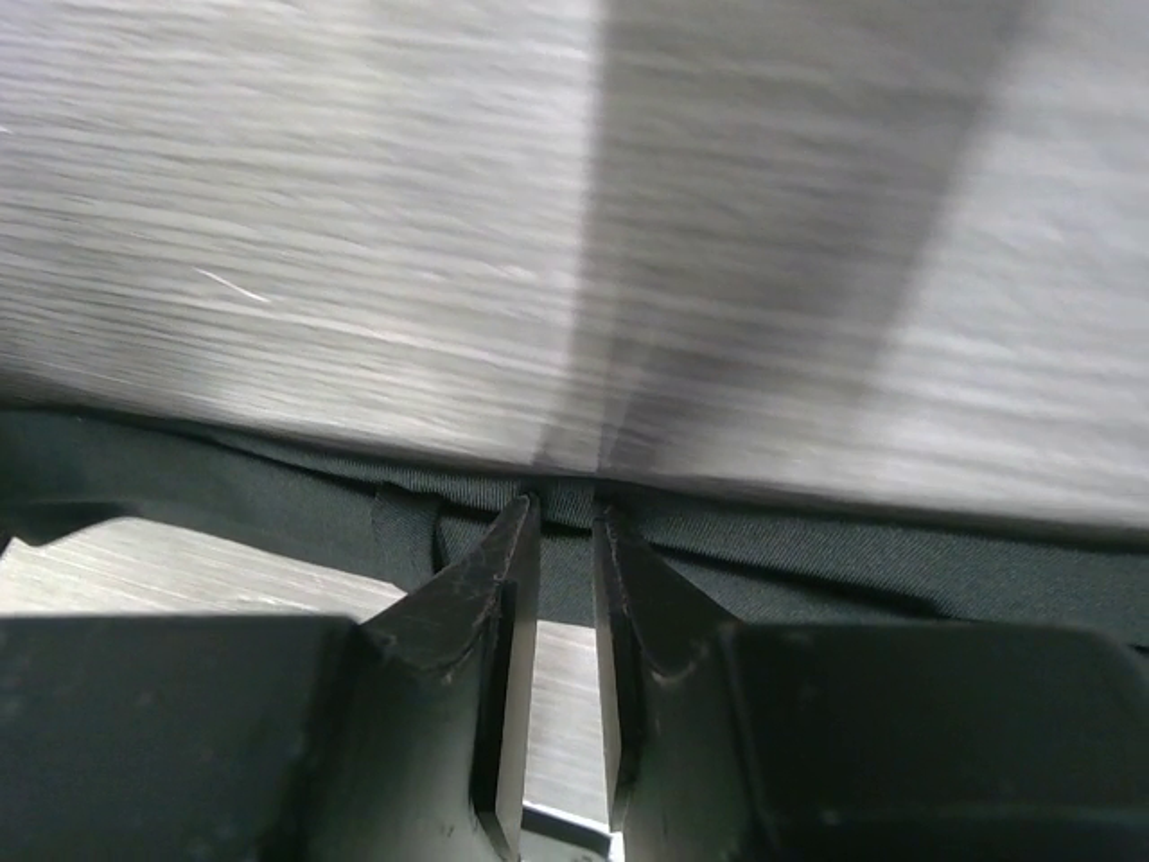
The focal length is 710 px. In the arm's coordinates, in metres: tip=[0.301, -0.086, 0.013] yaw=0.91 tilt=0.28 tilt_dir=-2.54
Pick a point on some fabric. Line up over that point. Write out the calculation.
Fabric: pixel (388, 519)
Where the gripper would land: (564, 513)
Gap right in the picture ≈ -0.045 m
Gap up in the picture ≈ -0.017 m
Picture right, in the arm's axes = (cos(yaw), sin(yaw)) = (cos(0.91), sin(0.91)) = (0.614, 0.790)
Picture up, in the arm's axes = (-sin(yaw), cos(yaw)) = (-0.790, 0.614)
Move = gap right × picture right + gap up × picture up = -0.045 × (0.614, 0.790) + (-0.017) × (-0.790, 0.614) = (-0.014, -0.046) m
Goal = tip + move = (0.301, -0.086) + (-0.014, -0.046) = (0.287, -0.132) m
Length of the move = √((-0.014)² + (-0.046)²) = 0.048 m
Already lined up (within 0.02 m)? 0.048 ≥ 0.02, so no
